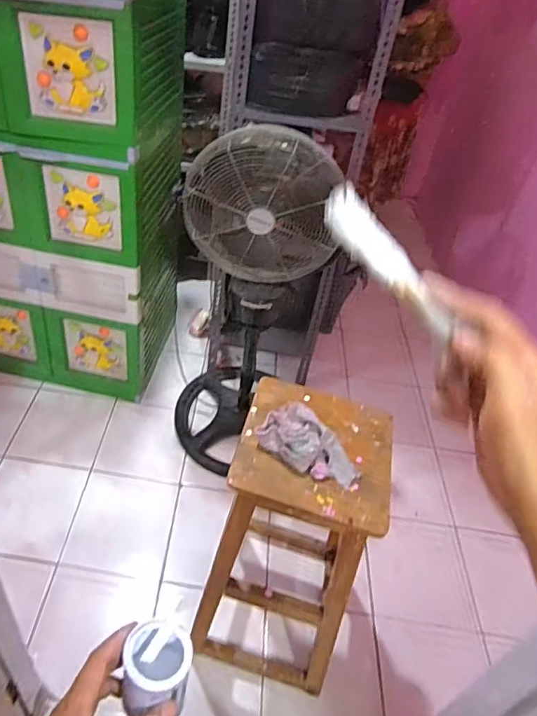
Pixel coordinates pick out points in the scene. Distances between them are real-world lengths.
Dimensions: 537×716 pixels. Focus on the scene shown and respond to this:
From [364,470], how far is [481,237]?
181.4 centimetres

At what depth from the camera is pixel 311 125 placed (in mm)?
1449

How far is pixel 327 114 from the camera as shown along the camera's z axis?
4.690 ft

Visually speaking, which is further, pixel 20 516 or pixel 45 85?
pixel 20 516

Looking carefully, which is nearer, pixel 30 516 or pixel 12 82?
pixel 12 82

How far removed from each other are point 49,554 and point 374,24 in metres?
1.853

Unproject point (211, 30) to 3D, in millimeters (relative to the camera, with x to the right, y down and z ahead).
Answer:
(-228, -1329, 1860)

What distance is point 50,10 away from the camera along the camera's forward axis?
1064mm

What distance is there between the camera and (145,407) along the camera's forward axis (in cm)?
209.7

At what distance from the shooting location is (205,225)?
55.48 inches

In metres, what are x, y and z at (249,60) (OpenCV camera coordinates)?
(-0.051, -0.843, 1.323)

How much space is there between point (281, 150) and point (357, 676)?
1420mm

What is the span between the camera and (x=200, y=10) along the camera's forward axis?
1814 mm

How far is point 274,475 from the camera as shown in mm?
1065

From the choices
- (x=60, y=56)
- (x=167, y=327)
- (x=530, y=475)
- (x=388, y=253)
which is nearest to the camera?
(x=530, y=475)

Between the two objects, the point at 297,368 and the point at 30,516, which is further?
the point at 297,368

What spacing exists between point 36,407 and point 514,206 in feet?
7.269

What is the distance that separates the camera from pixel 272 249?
139.9 centimetres

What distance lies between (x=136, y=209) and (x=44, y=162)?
0.304 meters

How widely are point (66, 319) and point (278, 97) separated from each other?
1112 millimetres

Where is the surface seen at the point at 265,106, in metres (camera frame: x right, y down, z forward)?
(-0.009, -0.751, 1.420)

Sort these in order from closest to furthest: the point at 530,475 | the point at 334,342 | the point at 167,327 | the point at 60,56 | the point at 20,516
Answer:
1. the point at 530,475
2. the point at 60,56
3. the point at 20,516
4. the point at 167,327
5. the point at 334,342

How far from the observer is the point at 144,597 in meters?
1.711
